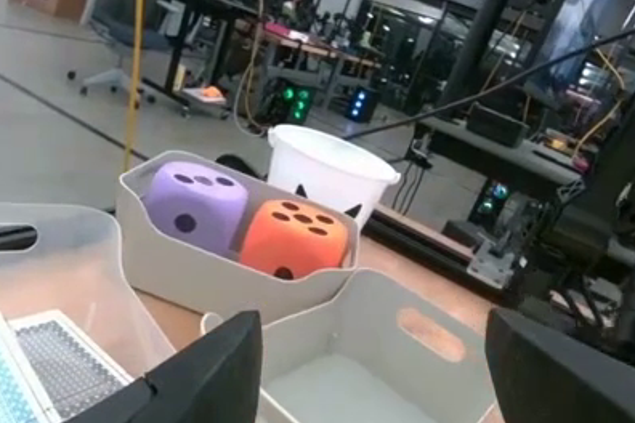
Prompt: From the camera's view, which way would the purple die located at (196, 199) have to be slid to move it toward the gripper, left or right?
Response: Right

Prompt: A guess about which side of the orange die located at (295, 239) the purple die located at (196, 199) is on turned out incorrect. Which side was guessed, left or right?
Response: Right

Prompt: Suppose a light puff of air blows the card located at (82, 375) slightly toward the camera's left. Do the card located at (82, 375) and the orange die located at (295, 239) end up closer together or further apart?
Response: Further apart

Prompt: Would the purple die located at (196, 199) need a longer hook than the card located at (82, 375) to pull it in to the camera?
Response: Yes

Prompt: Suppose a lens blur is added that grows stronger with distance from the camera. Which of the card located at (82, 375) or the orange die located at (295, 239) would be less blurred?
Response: The card

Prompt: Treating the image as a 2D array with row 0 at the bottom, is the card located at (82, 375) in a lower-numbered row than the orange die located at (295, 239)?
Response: Yes

